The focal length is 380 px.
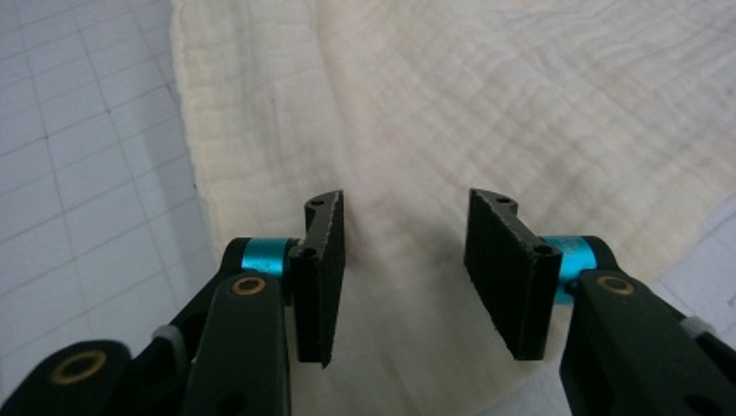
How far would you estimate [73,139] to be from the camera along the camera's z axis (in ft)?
0.627

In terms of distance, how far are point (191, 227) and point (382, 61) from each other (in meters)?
0.123

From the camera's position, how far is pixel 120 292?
0.510 ft

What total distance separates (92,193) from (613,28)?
27.2cm

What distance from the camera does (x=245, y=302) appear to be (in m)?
0.065

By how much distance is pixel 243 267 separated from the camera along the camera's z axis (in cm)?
7.8

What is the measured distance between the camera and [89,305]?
15.4 cm

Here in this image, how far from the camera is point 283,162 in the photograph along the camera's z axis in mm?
157

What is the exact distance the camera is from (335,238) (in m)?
0.093

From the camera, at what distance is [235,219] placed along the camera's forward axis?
0.150 metres

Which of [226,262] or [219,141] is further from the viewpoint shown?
[219,141]

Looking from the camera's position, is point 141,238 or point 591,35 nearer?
point 141,238

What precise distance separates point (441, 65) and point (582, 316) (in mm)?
155

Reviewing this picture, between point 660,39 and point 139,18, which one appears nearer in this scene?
point 660,39

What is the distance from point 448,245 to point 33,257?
17.9 centimetres

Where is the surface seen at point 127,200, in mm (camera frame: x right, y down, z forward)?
(-111, -4, 174)

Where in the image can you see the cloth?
(485, 113)

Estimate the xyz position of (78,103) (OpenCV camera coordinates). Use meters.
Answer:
(-0.155, -0.057, 0.202)
